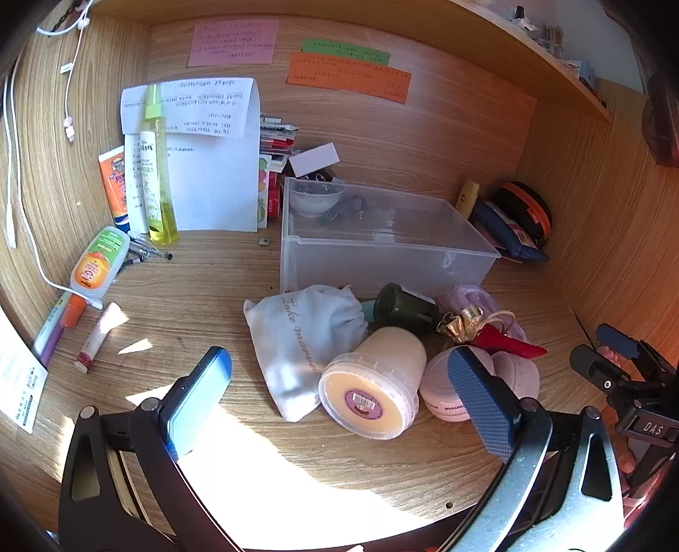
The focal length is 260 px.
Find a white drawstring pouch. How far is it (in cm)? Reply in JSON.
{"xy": [300, 330], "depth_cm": 18.8}
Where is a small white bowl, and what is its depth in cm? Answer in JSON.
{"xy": [305, 204], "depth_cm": 37.4}
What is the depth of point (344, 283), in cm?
26.9
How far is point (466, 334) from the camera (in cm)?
19.5
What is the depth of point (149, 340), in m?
0.190
